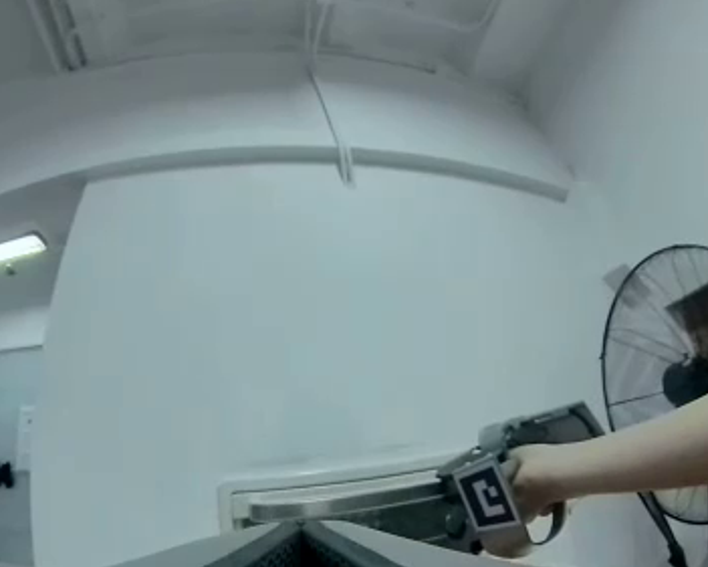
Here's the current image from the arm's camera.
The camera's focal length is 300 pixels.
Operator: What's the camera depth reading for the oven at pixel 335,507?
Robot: ~29.6 cm
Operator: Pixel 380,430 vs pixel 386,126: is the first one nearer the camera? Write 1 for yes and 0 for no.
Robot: 1
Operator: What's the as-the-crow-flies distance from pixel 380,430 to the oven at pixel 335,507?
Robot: ~47.1 cm
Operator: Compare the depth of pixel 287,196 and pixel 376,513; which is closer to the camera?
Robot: pixel 376,513
